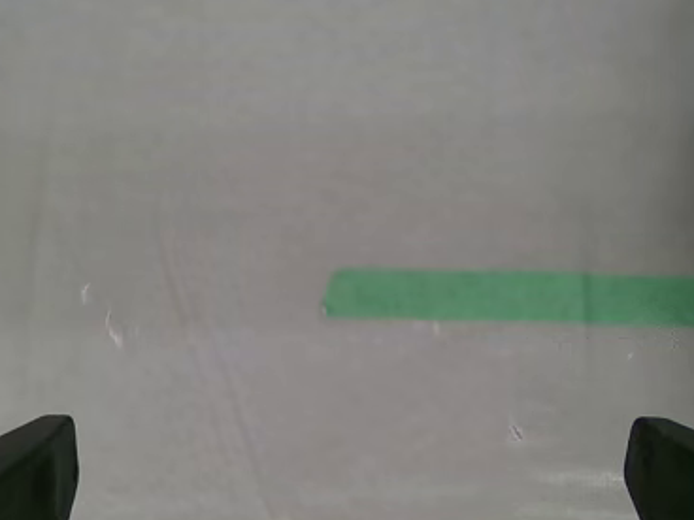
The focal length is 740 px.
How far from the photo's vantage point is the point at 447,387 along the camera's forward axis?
0.264m

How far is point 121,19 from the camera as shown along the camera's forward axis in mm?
311

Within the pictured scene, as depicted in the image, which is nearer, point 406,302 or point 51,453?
point 51,453

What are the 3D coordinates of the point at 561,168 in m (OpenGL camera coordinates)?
(0.080, 0.034, -0.292)

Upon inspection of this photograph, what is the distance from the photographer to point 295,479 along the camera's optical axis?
0.253 meters

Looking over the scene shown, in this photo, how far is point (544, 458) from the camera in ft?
0.845

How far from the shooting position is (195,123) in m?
0.294

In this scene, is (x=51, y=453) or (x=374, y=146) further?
(x=374, y=146)

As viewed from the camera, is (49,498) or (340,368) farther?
(340,368)

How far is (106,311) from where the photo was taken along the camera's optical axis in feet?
0.884

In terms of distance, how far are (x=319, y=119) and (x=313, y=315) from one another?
3.11 inches

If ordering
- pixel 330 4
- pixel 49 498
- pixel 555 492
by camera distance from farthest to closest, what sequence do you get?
pixel 330 4
pixel 555 492
pixel 49 498

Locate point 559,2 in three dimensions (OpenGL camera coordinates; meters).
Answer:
(0.084, 0.103, -0.314)

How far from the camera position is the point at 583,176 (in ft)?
0.956

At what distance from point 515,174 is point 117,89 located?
6.33 inches

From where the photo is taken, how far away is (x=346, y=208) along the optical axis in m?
0.284

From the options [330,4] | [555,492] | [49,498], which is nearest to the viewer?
[49,498]

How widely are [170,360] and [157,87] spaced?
113mm

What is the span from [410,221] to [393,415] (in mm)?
73

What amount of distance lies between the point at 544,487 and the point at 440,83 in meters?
0.157

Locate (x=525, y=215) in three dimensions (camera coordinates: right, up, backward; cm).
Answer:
(6.6, 1.6, -28.6)

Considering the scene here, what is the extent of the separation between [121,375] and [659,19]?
25.2 cm

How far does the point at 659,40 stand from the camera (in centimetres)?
31.1
